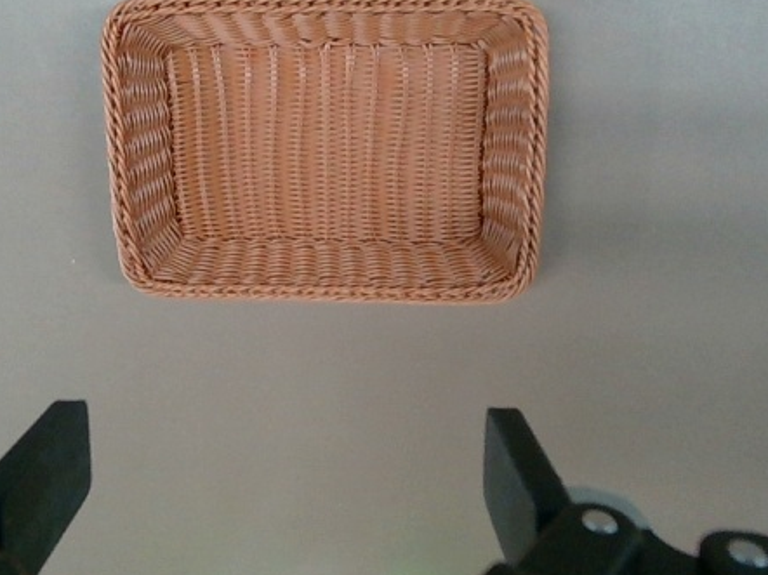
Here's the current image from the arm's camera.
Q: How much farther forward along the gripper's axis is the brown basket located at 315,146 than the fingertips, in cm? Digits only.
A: 43.6
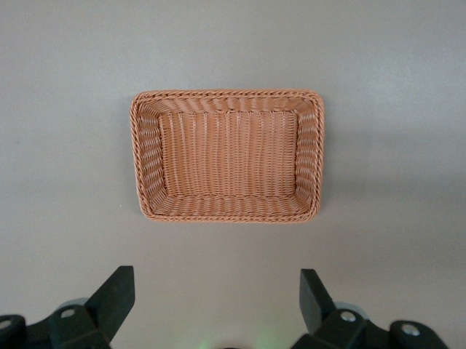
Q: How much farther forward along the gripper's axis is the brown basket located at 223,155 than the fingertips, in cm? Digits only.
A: 41.9
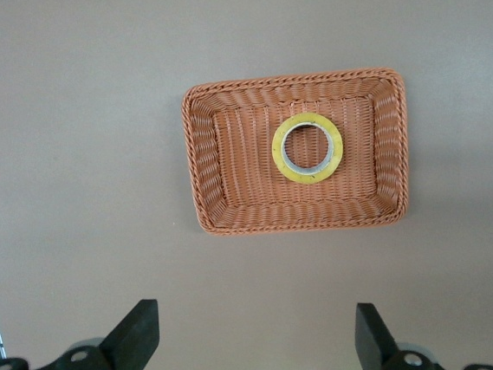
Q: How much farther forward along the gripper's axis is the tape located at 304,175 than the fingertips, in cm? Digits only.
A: 39.1
